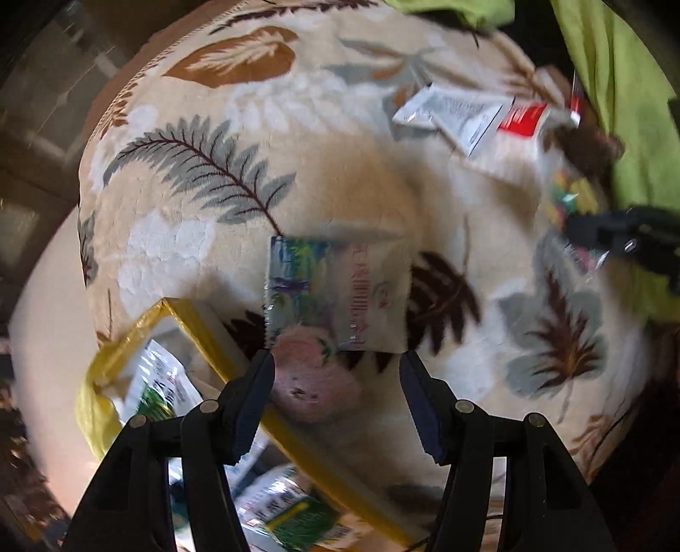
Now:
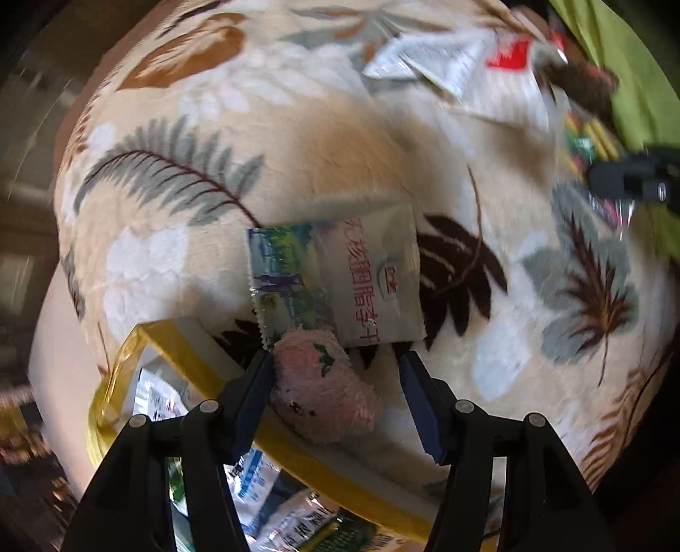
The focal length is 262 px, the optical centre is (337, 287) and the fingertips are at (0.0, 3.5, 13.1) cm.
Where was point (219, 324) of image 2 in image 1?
[230, 312]
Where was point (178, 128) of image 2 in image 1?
[221, 130]
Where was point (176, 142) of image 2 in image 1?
[217, 143]
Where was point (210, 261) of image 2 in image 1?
[232, 257]
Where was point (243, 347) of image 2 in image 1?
[247, 337]
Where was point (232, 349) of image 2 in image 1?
[238, 336]
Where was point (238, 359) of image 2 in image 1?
[241, 346]
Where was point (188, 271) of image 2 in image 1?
[210, 262]
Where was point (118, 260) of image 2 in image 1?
[142, 238]
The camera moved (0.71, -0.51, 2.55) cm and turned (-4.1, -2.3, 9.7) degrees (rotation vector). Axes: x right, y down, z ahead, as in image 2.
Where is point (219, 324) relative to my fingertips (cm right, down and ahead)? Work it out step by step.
In image 1: (230, 312)
Lens distortion: too large to triangulate
Estimated depth: about 13.7 cm
Right of the camera: about -6.7 cm
Down from the camera: about 2.1 cm
From the fingertips = (right, down, depth) - fingertips = (-6.7, 2.1, 13.7) - (0.0, 3.5, 13.1) = (-6.7, -1.4, 0.6) cm
Between the fingers? no
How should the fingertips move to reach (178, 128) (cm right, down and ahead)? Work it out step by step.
In image 1: (221, 130)
Lens distortion: too large to triangulate
Estimated depth: about 13.7 cm
Right of the camera: about -11.5 cm
Down from the camera: about -11.5 cm
From the fingertips = (right, down, depth) - fingertips = (-11.5, -11.5, 13.7) - (0.0, 3.5, 13.1) = (-11.5, -15.0, 0.6) cm
Between the fingers? no
